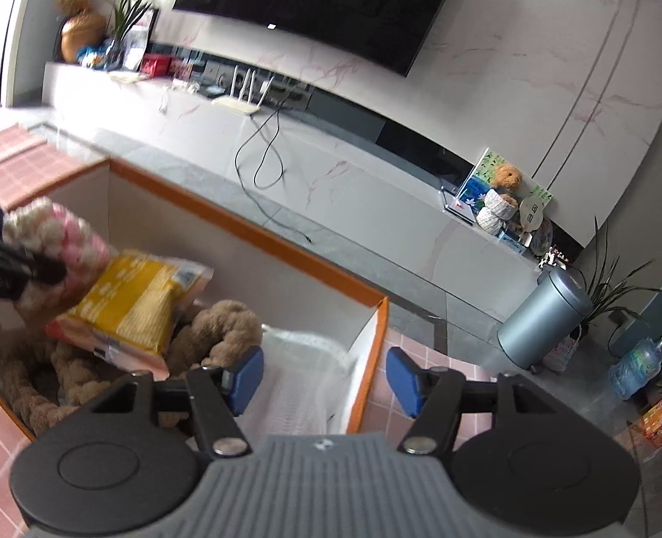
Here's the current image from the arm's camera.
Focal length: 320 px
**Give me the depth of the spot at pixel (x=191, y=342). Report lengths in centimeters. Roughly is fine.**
~19 centimeters

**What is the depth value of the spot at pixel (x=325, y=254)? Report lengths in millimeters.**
~1205 millimeters

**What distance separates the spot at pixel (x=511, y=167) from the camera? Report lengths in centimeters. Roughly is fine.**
~116 centimeters

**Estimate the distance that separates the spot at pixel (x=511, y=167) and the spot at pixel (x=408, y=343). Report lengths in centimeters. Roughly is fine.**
~114 centimeters

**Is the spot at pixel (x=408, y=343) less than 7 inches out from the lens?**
No

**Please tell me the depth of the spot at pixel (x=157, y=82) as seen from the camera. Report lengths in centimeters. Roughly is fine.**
~121 centimeters

